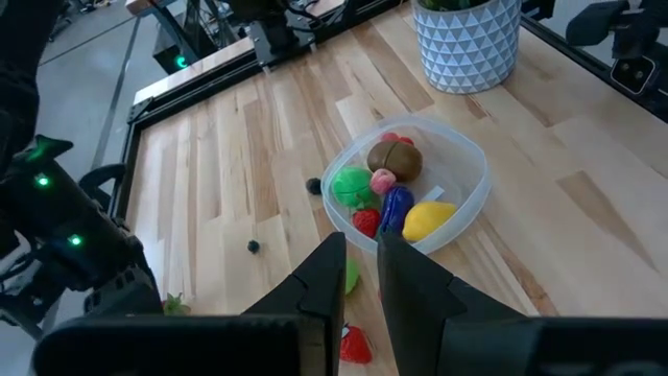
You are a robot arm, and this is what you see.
| in-plane offset from the gripper's centerline to the white pot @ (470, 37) (cm; use signs: + is right and up) | 15, 9 |
| TCP lateral offset to the yellow lemon (cm; count right as positive) | 8 |
| forward distance from the jaw tips along the tool axis to the purple eggplant (cm) | 24 |
| the container @ (455, 170) lateral side relative to the gripper | right |
| remaining stroke from the gripper tips to the white pot (cm) | 35 |
| the yellow lemon along-axis offset from fingertips (cm) | 21 |
| lateral gap from the jaws to the purple eggplant (cm; positive means right) | 6 |
| range to the container @ (455, 170) (cm) | 41 |
